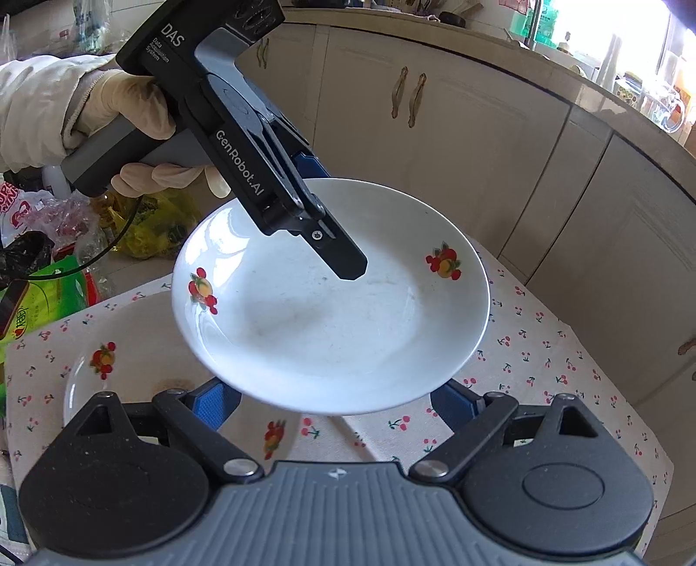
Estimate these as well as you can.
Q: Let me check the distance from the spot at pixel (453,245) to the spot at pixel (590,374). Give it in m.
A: 0.280
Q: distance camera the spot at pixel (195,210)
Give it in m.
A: 1.086
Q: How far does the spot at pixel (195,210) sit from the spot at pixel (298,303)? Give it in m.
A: 1.099
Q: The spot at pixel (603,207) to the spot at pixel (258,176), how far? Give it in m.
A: 0.572
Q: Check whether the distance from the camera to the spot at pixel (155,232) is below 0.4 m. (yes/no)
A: no
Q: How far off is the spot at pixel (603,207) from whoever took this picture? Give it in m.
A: 0.399
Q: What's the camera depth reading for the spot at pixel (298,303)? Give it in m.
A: 0.164
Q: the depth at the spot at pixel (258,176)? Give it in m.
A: 0.119
